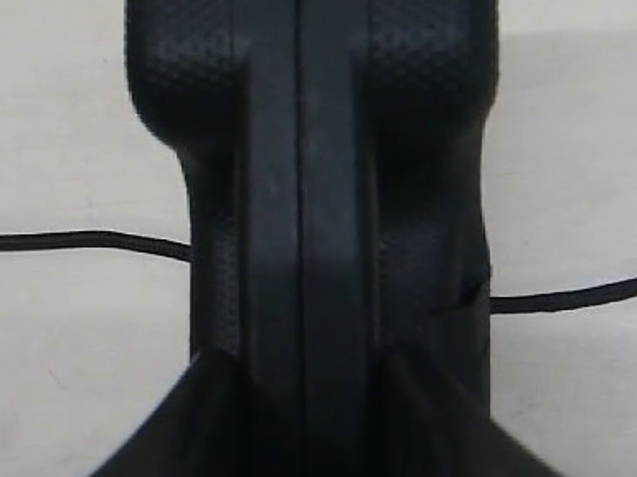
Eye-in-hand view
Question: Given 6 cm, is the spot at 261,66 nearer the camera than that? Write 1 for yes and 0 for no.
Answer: 0

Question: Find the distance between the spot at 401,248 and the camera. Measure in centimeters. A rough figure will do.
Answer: 14

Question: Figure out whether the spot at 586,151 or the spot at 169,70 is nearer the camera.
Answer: spot at 169,70

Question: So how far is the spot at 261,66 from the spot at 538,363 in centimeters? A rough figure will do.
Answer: 24

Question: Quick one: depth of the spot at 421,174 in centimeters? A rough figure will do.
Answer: 13

